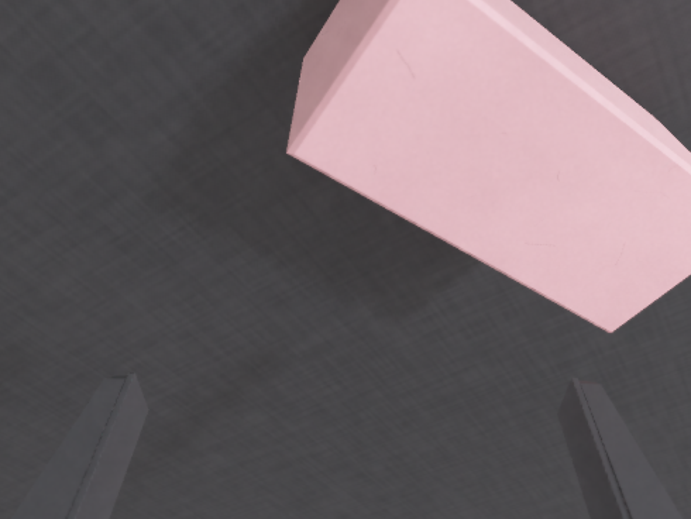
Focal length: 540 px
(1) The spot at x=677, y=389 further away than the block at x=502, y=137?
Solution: yes
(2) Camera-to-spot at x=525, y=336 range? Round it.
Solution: 23 centimeters
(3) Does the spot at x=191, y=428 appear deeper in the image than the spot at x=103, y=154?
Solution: yes
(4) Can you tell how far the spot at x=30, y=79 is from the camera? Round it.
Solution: 16 centimeters
